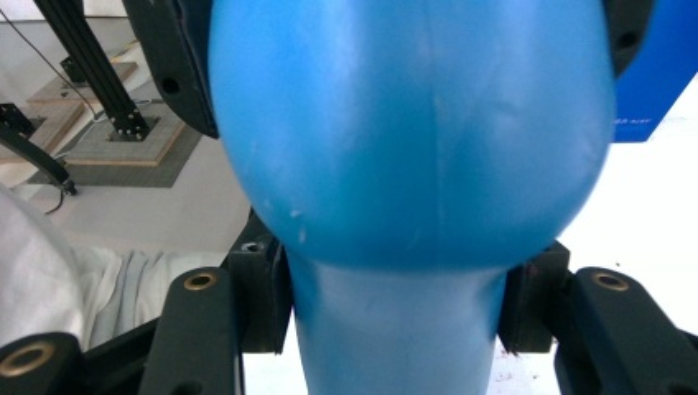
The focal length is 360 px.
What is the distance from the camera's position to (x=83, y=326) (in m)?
0.341

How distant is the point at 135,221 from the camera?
1.273m

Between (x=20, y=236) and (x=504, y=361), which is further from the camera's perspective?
(x=20, y=236)

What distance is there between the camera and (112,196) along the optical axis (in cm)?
136.9

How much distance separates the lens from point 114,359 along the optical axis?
61 mm

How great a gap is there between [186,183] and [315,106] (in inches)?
58.40

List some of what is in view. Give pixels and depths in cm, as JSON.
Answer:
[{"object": "blue bottle", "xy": [412, 140], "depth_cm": 4.3}]

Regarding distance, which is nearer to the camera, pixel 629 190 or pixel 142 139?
pixel 629 190

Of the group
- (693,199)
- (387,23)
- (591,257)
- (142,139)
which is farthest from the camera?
(142,139)

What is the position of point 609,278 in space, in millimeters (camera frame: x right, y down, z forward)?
(52, 16, 70)

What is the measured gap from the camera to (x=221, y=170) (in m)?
1.432

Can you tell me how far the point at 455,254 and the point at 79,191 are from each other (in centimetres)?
172.5

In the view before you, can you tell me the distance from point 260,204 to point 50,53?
2.880 m

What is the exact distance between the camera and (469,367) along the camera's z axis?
7.7 centimetres

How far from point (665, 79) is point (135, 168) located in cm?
163.6

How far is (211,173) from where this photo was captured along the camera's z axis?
142.0 cm

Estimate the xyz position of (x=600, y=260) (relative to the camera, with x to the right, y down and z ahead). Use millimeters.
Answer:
(195, 50, 276)

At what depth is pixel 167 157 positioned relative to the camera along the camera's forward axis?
4.946 ft
